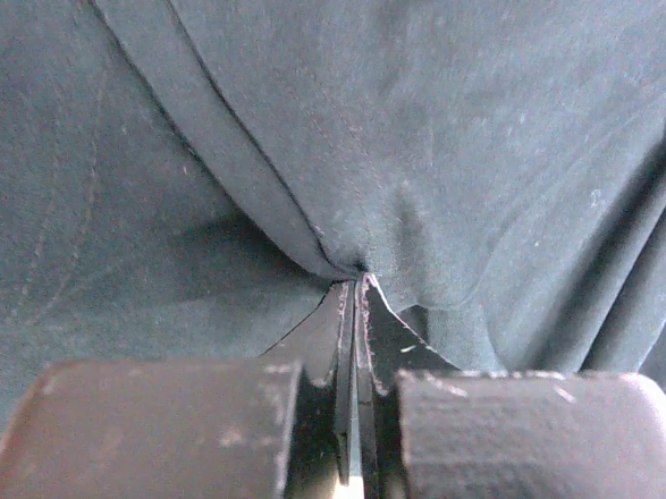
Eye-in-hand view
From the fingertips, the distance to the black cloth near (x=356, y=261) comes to 0.008 meters.
